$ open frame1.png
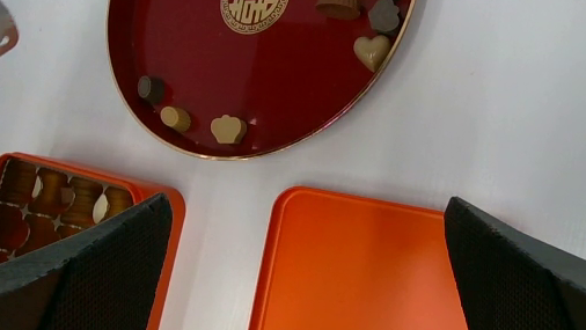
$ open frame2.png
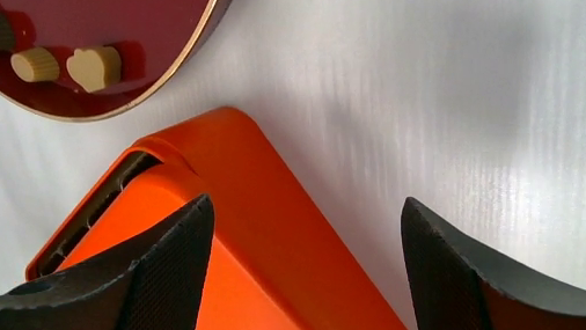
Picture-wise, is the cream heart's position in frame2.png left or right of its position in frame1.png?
left
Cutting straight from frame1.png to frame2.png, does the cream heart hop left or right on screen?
left
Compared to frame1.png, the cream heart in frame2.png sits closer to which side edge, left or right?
left
